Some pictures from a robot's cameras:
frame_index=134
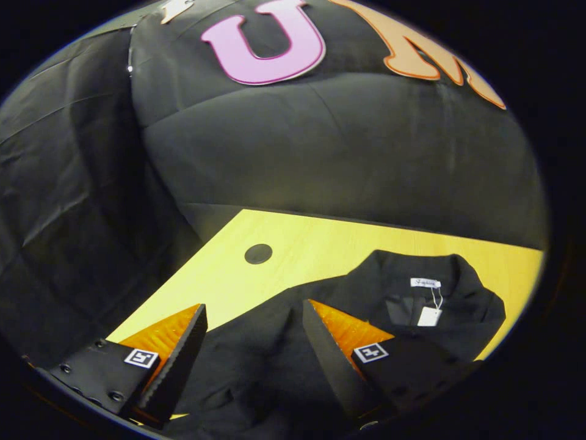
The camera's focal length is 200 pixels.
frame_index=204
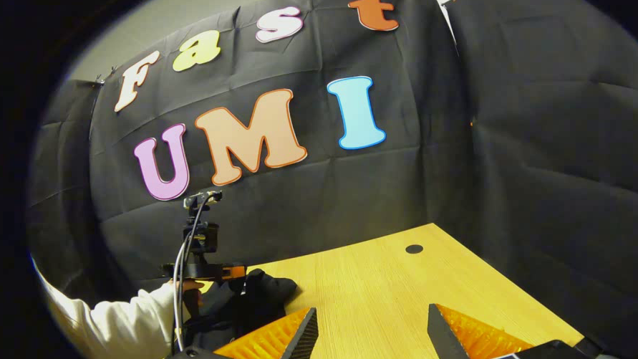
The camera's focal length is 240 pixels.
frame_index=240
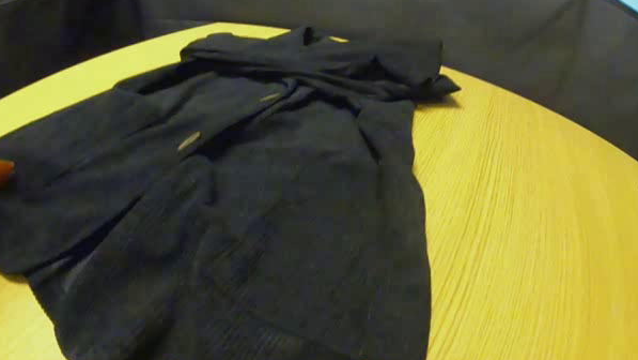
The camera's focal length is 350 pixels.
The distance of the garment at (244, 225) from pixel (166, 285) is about seven centimetres.
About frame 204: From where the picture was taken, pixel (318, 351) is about thirty-two centimetres away.
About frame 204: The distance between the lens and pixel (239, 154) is eighty-one centimetres.
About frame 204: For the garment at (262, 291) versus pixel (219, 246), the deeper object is pixel (219, 246).
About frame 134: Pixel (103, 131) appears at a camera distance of thirty-seven centimetres.
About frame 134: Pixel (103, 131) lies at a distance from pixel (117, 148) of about ten centimetres.
